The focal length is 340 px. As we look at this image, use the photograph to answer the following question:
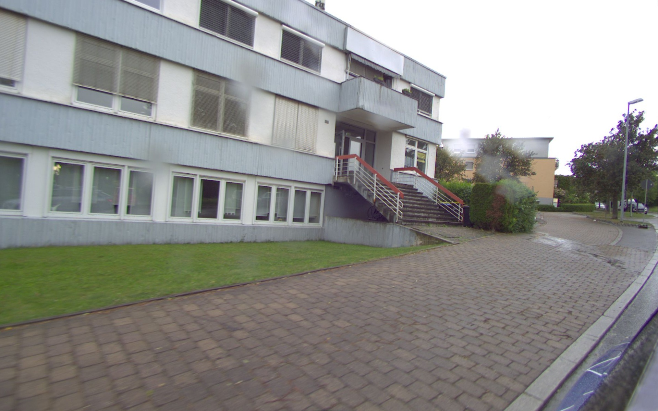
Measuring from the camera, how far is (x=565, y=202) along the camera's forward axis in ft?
149

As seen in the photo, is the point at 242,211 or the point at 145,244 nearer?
the point at 145,244

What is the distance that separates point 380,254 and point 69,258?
22.1ft

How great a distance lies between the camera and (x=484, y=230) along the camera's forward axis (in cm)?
1344

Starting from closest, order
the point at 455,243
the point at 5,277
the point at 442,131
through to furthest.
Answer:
the point at 5,277 → the point at 455,243 → the point at 442,131

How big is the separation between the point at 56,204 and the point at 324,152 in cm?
964

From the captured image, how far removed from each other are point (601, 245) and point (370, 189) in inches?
312

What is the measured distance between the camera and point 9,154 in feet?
29.1

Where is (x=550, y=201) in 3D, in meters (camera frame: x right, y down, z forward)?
(32.18, -0.04, 48.46)

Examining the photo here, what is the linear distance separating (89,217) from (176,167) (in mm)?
2852

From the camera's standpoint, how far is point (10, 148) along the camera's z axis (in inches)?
347

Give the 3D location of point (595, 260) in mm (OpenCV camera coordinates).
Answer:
(6858, 1432, 8603)

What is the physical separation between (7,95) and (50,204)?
9.23 ft

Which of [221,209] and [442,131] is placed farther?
[442,131]

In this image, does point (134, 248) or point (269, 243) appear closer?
point (134, 248)

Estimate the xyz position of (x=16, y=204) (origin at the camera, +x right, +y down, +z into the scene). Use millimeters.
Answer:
(-8261, 80, 9116)

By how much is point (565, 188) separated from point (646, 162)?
104 feet

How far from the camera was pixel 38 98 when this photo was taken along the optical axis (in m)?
8.96

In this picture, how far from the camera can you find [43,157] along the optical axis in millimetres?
9268

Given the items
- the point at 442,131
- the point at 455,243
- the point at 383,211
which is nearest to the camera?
the point at 455,243

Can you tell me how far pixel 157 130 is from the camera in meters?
10.8

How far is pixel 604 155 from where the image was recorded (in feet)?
85.3

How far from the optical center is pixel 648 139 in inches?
965
